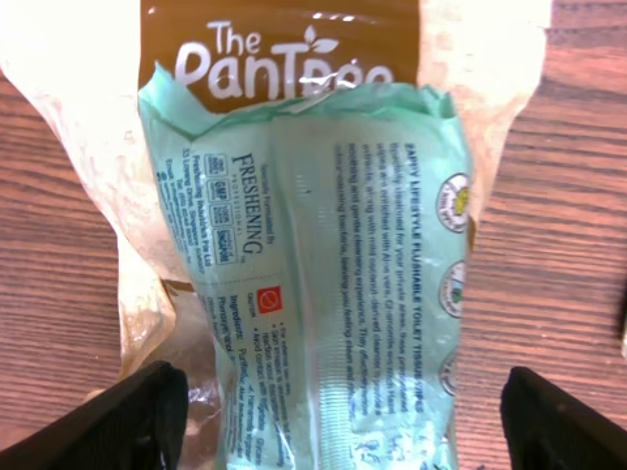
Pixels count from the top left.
The horizontal and vertical correction to target the brown-and-tan bag at column 286, row 52 is 11 millimetres to the left and 67 millimetres up.
The brown-and-tan bag at column 286, row 52 lies ahead of the gripper tips, along the gripper axis, by 36 millimetres.
